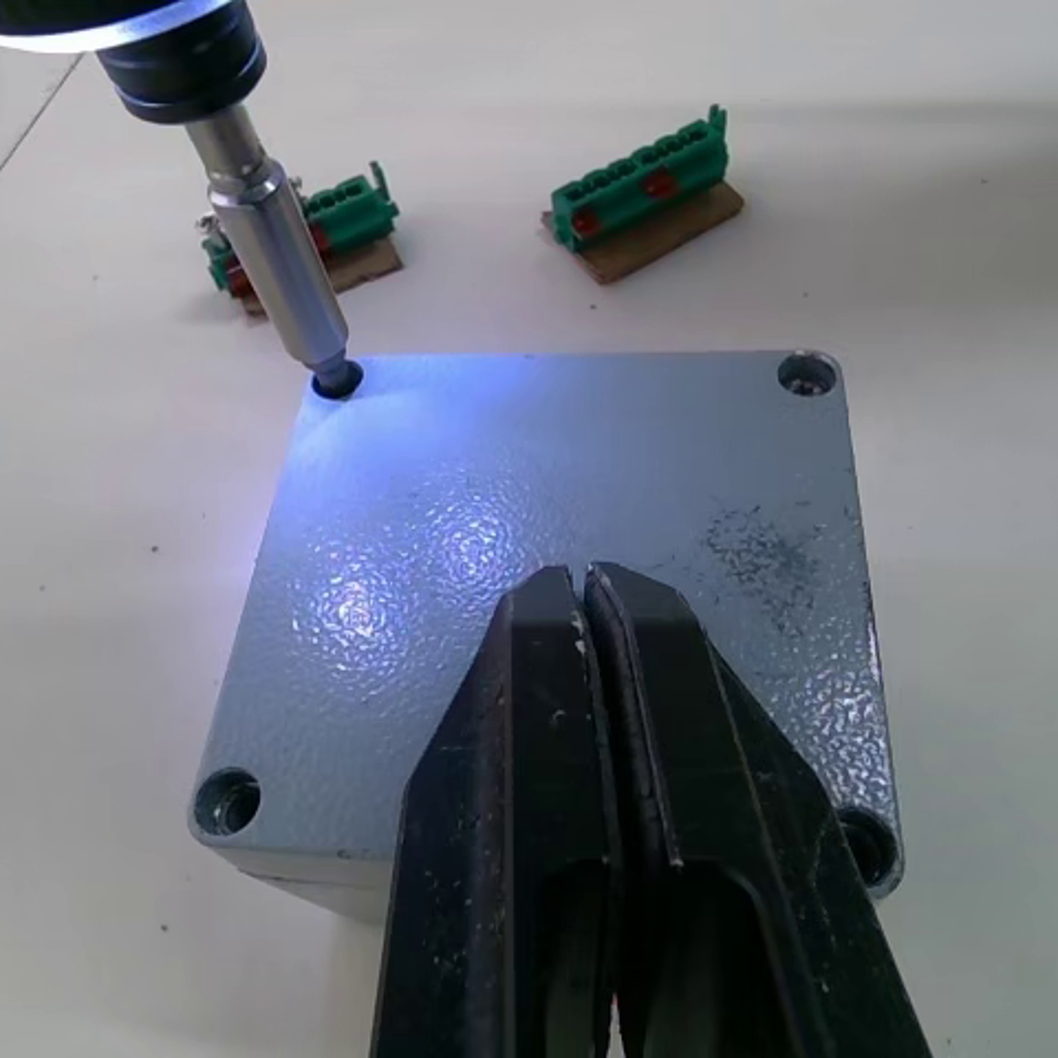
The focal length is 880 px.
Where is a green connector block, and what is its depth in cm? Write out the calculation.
Pixel: (679, 164)
Edges: (555, 229), (724, 139)
Size in the image = √((724 - 555)² + (229 - 139)²) = 191 px
Physical size ≈ 4.8 cm
Depth = focal length × physical size / size in the image = 880 × 4.8 / 191 = 22.1 cm
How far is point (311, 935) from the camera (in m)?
0.141
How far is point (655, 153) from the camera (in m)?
0.212
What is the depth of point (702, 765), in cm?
6.4
